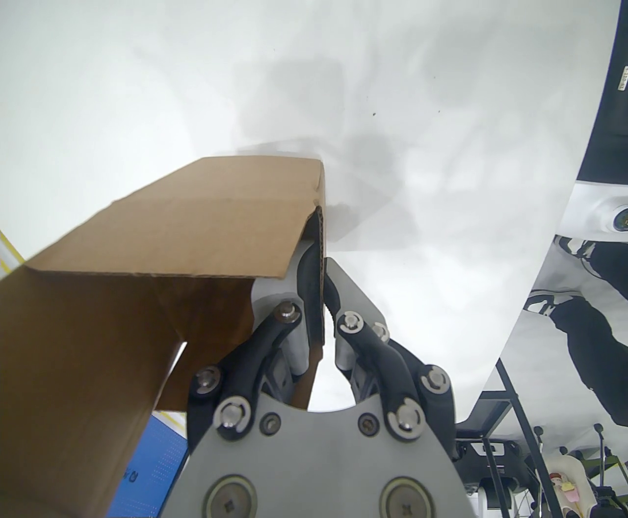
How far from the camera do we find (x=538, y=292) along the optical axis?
74.4cm

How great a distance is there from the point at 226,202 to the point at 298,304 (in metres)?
0.051

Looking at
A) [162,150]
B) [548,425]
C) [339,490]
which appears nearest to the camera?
[339,490]

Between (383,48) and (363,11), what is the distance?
0.069ft

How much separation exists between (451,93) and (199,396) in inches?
7.36

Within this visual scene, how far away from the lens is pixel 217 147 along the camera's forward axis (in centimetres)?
16.8

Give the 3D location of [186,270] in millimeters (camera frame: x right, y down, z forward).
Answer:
(-38, 3, 65)

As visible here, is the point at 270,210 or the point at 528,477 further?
the point at 528,477

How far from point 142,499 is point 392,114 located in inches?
96.98

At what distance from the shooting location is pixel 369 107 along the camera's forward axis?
0.464 ft

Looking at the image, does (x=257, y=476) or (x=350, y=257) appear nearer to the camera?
(x=257, y=476)

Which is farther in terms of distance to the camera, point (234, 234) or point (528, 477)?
point (528, 477)

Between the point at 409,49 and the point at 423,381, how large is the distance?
0.162 meters

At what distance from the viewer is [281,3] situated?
118 mm

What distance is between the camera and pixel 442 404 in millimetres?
66

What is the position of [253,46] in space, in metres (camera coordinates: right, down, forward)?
(-0.039, -0.124, 0.131)

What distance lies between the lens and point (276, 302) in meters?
0.095

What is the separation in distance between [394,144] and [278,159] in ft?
0.251

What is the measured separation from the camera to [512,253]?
0.183 metres

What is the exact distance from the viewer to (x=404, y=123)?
14.4cm

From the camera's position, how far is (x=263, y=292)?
9.5 centimetres

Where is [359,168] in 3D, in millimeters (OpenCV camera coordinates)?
(28, -62, 163)

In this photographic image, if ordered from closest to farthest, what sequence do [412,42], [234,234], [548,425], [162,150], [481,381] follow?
[234,234], [412,42], [162,150], [481,381], [548,425]
